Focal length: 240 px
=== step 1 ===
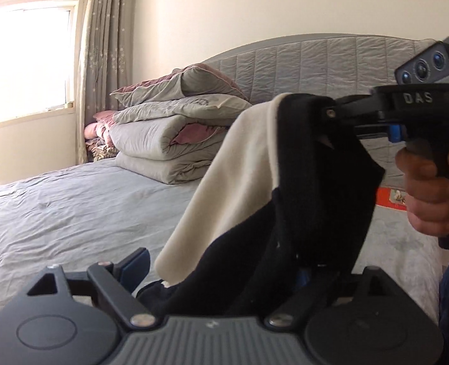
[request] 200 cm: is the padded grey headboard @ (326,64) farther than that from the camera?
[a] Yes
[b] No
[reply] [b] No
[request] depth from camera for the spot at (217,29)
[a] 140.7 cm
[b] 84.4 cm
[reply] [a] 140.7 cm
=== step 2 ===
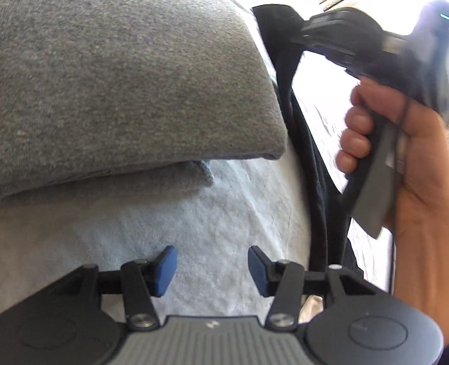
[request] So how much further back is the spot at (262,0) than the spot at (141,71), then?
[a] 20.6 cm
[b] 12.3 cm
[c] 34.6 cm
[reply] [c] 34.6 cm
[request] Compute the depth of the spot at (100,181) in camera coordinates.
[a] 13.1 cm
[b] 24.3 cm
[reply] [a] 13.1 cm
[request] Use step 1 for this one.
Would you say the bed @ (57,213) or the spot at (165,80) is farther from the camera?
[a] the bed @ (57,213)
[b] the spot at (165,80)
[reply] [b] the spot at (165,80)
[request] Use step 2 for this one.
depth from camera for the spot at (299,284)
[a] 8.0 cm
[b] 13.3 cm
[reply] [a] 8.0 cm
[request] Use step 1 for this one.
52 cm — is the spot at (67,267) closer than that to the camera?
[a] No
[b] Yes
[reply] [b] Yes
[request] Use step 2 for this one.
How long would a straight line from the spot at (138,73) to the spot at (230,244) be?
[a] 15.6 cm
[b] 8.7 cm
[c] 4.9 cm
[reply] [a] 15.6 cm
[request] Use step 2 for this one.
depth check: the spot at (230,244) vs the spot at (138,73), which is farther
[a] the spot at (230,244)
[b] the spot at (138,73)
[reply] [a] the spot at (230,244)
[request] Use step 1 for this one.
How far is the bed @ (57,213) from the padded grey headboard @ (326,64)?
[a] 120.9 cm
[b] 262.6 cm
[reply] [a] 120.9 cm
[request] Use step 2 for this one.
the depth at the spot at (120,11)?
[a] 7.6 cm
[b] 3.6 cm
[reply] [a] 7.6 cm
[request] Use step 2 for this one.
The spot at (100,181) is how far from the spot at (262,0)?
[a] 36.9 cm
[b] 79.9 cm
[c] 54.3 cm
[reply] [c] 54.3 cm
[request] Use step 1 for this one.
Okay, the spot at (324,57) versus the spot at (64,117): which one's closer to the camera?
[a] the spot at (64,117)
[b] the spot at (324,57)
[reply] [b] the spot at (324,57)
